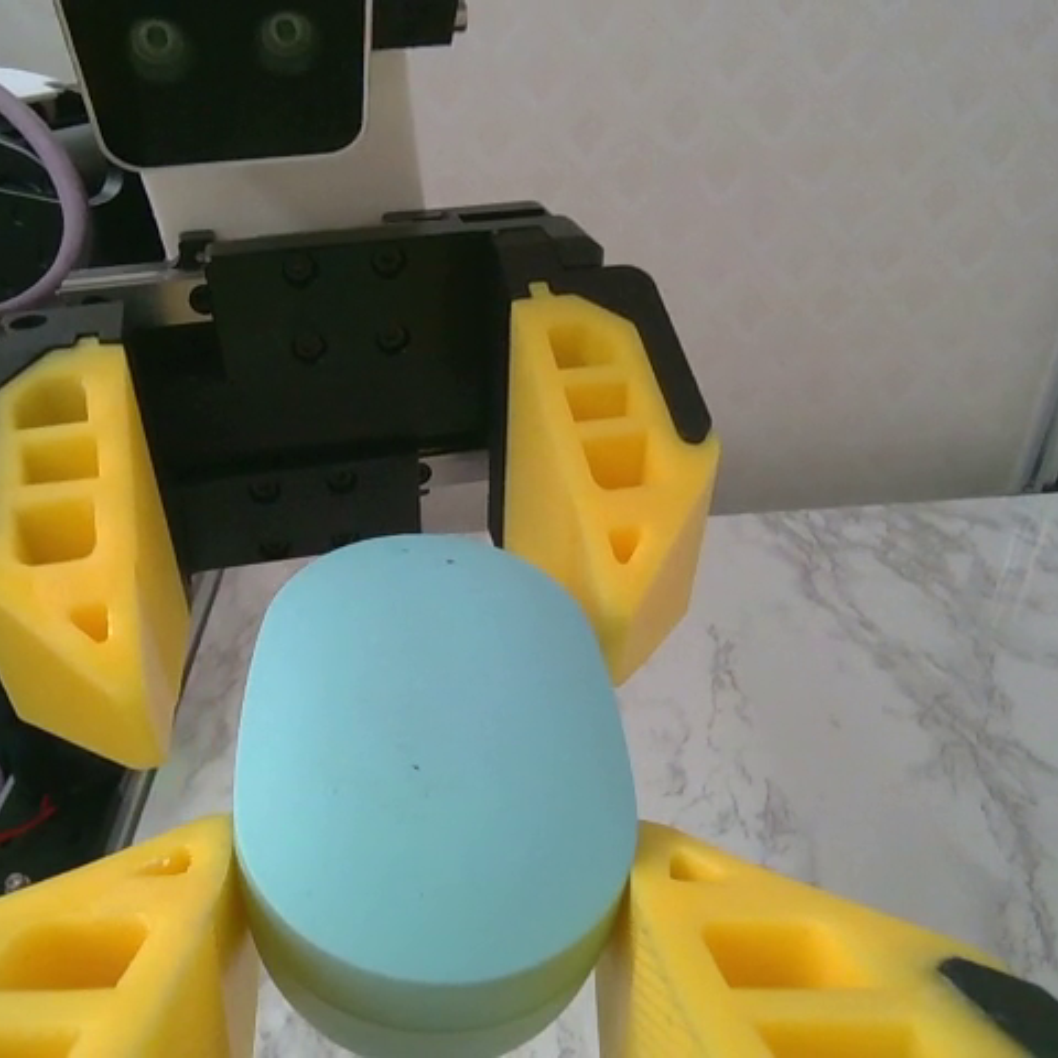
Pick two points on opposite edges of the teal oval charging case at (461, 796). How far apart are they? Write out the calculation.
Actual span ≈ 3.9 cm
Endpoints: (234, 796), (633, 796)
Span in pixels = 633 - 234 = 399 px
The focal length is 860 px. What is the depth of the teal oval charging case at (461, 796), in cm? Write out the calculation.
Depth = focal length · actual span / span in pixels = 860 · 3.9 / 399 = 8.4 cm
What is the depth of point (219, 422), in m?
0.171
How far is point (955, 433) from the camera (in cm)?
76.2
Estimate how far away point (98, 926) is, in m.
0.070
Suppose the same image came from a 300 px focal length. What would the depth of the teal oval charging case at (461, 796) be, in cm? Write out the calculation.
Depth = focal length · actual span / span in pixels = 300 · 3.9 / 399 = 2.9 cm
